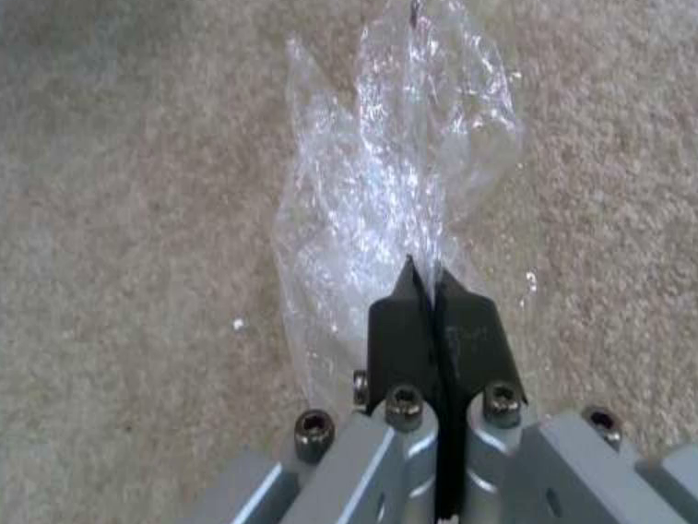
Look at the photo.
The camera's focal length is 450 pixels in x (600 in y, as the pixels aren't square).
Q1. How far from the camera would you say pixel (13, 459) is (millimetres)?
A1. 182 millimetres

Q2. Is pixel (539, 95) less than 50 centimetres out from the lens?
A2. yes

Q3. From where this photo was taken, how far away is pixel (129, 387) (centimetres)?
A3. 18.9 centimetres

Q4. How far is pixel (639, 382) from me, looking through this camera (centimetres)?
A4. 16.0 centimetres

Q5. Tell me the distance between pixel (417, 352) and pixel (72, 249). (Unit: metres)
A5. 0.190 metres

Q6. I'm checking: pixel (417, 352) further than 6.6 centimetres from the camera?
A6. yes

